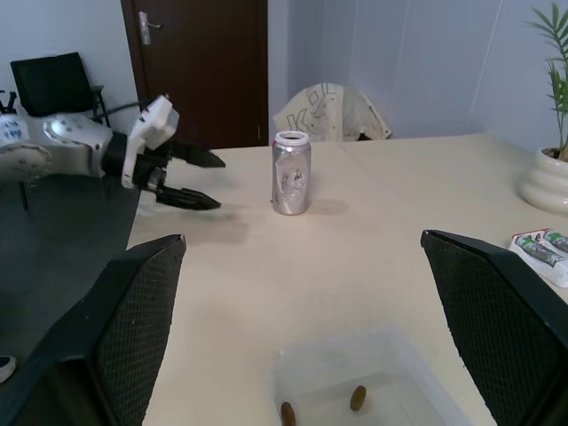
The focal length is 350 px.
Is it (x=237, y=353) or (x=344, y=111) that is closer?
(x=237, y=353)

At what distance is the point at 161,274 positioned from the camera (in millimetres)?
83

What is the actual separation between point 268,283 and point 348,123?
1.079 meters

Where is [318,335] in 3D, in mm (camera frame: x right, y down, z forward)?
(32, 113, 311)

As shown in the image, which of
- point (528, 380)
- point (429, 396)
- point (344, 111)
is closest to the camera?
point (528, 380)

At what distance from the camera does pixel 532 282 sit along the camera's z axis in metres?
0.067

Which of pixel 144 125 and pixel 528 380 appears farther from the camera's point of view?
pixel 144 125

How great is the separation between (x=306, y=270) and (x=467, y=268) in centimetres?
31.8

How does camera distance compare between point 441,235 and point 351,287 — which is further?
point 351,287

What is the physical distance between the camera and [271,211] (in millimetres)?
508

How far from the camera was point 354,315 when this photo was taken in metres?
0.333

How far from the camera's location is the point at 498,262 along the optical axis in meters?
0.073

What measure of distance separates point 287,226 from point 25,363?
1.391 feet

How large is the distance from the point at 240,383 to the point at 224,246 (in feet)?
0.618

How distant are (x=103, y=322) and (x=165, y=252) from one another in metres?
0.030

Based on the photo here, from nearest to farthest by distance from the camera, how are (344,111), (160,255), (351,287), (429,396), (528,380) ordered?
(528,380) → (160,255) → (429,396) → (351,287) → (344,111)

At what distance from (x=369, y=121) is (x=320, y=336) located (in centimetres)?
113.5

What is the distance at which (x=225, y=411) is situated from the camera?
0.247 m

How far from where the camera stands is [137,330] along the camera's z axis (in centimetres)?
6.9

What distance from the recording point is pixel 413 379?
0.893 ft

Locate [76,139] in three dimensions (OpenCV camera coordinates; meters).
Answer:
(-0.221, -0.075, 0.375)

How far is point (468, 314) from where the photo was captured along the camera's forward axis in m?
0.080

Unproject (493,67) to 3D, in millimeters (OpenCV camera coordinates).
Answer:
(510, -341, 846)
